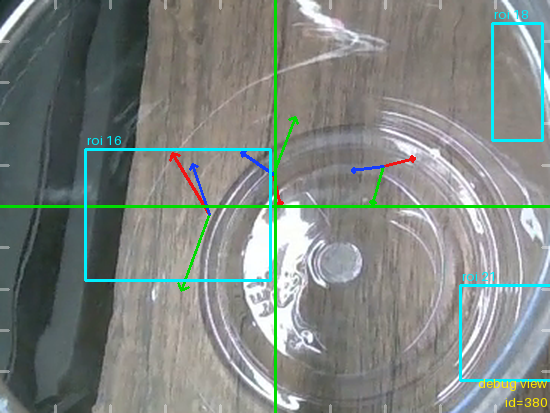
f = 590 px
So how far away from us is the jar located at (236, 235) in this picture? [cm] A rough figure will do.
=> 17 cm.
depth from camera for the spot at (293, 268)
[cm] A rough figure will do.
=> 16 cm.
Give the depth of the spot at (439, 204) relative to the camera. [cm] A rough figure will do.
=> 15 cm.
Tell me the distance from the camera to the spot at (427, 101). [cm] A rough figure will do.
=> 16 cm.
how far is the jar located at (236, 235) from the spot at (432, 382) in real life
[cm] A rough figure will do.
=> 7 cm.
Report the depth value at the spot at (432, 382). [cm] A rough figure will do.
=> 14 cm.
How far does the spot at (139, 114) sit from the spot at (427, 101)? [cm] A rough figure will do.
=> 9 cm.
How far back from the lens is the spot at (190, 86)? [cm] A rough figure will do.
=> 18 cm.
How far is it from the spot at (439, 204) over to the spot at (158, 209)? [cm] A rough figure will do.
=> 8 cm.
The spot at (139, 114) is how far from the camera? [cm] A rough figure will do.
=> 19 cm.
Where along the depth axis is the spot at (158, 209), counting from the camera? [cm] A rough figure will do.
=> 18 cm.
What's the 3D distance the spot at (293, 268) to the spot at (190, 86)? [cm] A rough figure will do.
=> 7 cm.
